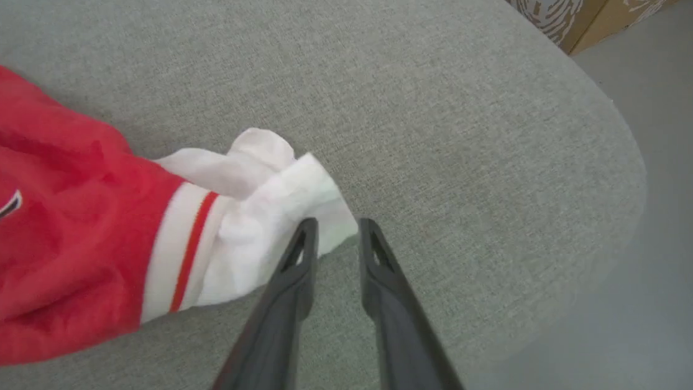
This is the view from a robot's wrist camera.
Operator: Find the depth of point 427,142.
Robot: 17.0 cm
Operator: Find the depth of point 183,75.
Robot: 18.2 cm
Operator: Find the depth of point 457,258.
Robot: 15.2 cm
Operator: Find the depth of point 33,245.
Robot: 11.2 cm
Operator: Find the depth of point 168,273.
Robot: 11.1 cm
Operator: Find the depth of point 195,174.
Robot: 13.8 cm
